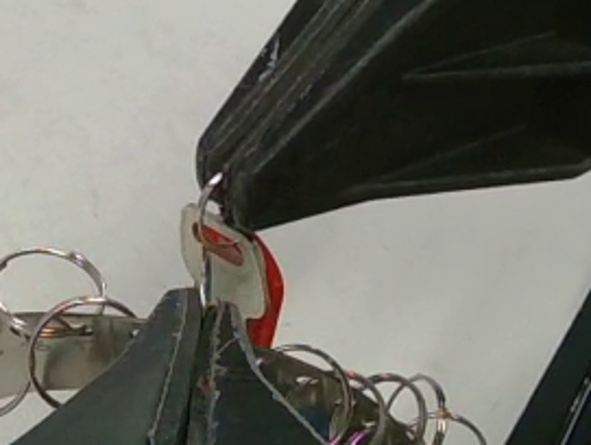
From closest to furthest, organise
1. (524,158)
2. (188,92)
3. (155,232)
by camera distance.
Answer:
(524,158), (155,232), (188,92)

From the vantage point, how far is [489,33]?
158 mm

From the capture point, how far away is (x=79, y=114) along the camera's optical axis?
610mm

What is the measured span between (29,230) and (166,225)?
0.089m

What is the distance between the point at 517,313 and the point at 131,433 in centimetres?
53.9

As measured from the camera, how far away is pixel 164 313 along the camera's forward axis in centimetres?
13.4

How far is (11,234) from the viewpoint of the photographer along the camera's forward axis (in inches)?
20.87

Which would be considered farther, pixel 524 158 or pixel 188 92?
pixel 188 92

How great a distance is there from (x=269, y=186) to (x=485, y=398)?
419 millimetres

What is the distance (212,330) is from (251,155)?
0.146 feet

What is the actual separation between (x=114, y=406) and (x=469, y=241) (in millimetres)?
553

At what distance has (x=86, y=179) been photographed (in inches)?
22.53

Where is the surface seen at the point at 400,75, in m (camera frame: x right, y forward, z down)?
(0.019, 0.156, -0.026)

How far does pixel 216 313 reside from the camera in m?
0.136

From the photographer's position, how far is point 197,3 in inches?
28.59

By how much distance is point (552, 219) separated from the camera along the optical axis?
0.665 m

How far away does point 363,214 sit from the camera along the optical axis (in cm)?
61.7

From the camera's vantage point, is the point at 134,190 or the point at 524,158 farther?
the point at 134,190

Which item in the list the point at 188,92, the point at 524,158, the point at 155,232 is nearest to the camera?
the point at 524,158

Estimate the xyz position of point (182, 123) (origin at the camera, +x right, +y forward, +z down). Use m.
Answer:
(-0.084, 0.629, -0.073)

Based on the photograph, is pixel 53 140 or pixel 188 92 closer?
pixel 53 140

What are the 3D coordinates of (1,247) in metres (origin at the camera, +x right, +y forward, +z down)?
(-0.183, 0.521, 0.016)

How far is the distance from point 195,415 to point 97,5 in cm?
65.0
